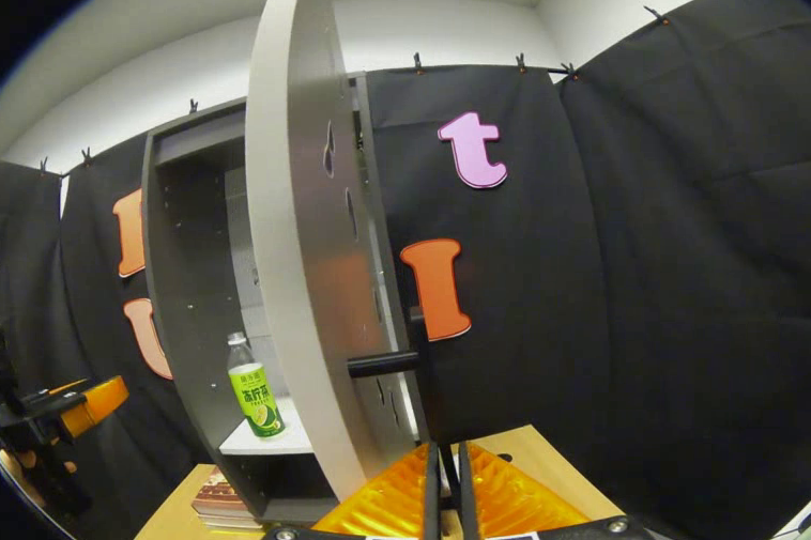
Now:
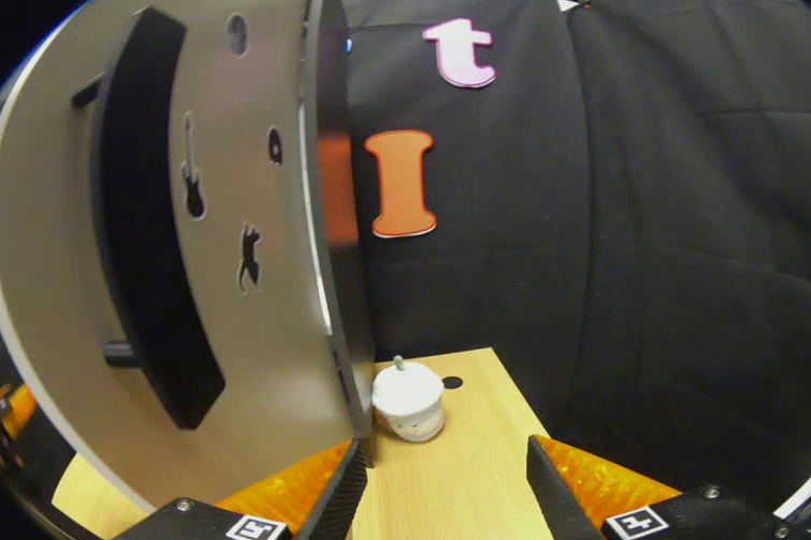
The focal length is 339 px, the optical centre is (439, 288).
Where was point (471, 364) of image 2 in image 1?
[517, 440]
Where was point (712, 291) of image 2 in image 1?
[722, 345]
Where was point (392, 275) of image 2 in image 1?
[440, 374]
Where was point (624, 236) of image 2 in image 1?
[638, 309]
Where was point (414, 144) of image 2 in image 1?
[444, 252]
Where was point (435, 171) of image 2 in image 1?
[466, 275]
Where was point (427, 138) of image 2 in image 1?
[455, 245]
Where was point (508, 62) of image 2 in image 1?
[516, 155]
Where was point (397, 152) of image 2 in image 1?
[430, 261]
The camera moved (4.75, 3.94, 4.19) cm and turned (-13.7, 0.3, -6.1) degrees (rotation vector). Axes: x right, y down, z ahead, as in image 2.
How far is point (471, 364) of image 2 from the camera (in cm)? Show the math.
Same point in image 1: (517, 440)
Lens distortion: too large to triangulate
Depth ≈ 46.5 cm
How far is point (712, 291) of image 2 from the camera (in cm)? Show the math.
Same point in image 1: (722, 345)
Lens distortion: too large to triangulate
Depth ≈ 28.8 cm
